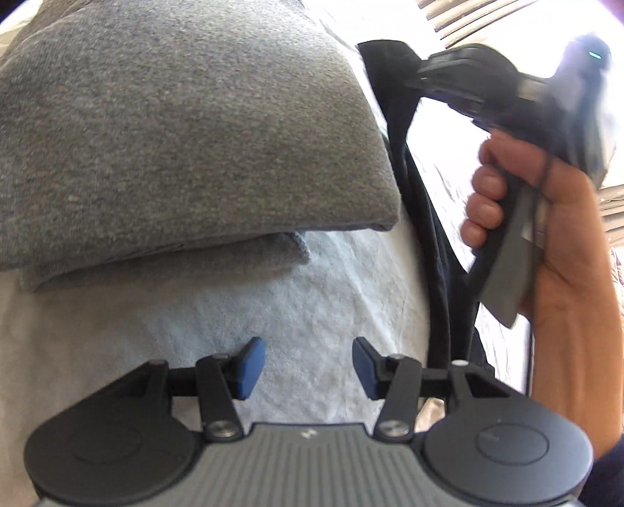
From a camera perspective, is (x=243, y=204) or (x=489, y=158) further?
(x=489, y=158)

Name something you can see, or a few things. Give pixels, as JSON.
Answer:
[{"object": "limp black cloth garment", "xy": [434, 220]}]

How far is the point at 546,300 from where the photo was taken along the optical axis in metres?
0.122

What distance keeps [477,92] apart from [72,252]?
0.214 m

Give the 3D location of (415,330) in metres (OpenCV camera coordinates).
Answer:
(0.104, 0.054, 0.265)

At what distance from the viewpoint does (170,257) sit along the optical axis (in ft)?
0.441

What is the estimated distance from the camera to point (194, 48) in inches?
2.91

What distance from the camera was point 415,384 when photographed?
0.080 m

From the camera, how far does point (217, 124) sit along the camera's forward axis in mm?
81

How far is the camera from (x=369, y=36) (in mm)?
399

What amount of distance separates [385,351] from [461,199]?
0.341 metres

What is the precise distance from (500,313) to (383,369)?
94mm

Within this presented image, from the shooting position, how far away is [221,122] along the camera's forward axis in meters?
0.081

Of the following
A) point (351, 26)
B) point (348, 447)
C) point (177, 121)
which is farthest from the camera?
point (351, 26)

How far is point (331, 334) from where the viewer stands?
7.87 inches

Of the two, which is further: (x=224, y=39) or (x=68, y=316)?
(x=68, y=316)

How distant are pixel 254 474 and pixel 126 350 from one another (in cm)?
10.8

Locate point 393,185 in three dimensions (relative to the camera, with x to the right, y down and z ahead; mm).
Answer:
(41, -43, 131)
